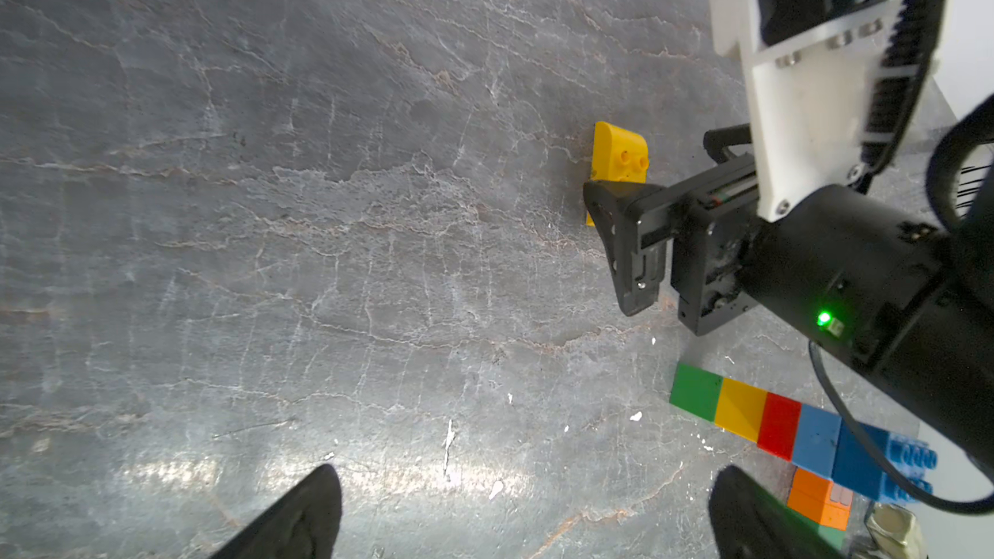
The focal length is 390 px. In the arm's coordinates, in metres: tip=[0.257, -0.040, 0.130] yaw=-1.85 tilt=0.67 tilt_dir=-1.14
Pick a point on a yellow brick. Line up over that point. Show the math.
Yellow brick: pixel (742, 400)
Spot straight below the gripper: (406, 355)
Error right in the image: about 0.201 m
Error up in the image: about -0.044 m
Image right, in the arm's axes = (cos(yaw), sin(yaw)) = (cos(-1.85), sin(-1.85)) = (-0.276, -0.961)
Image up, in the arm's axes = (-sin(yaw), cos(yaw)) = (0.961, -0.276)
Move = error right * image right + error up * image up = 0.201 * (-0.276, -0.961) + (-0.044) * (0.961, -0.276) = (-0.098, -0.181) m
New position = tip + move = (0.257, -0.040) + (-0.098, -0.181) = (0.159, -0.221) m
Distance to move = sqrt((-0.098)^2 + (-0.181)^2) = 0.206 m
Lined up already (within 0.02 m)? 0.206 >= 0.02, so no
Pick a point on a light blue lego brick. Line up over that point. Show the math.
Light blue lego brick: pixel (818, 424)
Spot straight below the gripper: (406, 355)
Error right in the image: about 0.192 m
Error up in the image: about -0.039 m
Image right, in the arm's axes = (cos(yaw), sin(yaw)) = (cos(-1.85), sin(-1.85)) = (-0.276, -0.961)
Image up, in the arm's axes = (-sin(yaw), cos(yaw)) = (0.961, -0.276)
Move = error right * image right + error up * image up = 0.192 * (-0.276, -0.961) + (-0.039) * (0.961, -0.276) = (-0.090, -0.174) m
New position = tip + move = (0.257, -0.040) + (-0.090, -0.174) = (0.167, -0.214) m
Distance to move = sqrt((-0.090)^2 + (-0.174)^2) = 0.196 m
Lined up already (within 0.02 m)? 0.196 >= 0.02, so no
